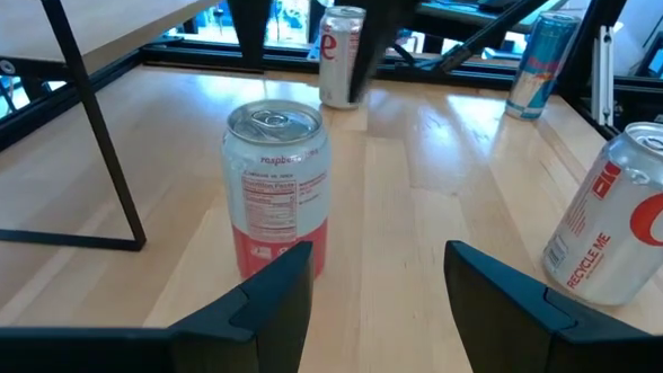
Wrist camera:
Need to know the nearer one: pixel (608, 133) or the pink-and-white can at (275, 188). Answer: pink-and-white can at (275, 188)
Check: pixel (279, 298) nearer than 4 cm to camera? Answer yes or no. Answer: No
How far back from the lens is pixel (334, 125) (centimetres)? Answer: 46.9
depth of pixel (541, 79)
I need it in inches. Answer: 18.9
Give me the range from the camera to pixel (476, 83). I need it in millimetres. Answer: 599
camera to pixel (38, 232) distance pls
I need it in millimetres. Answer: 296
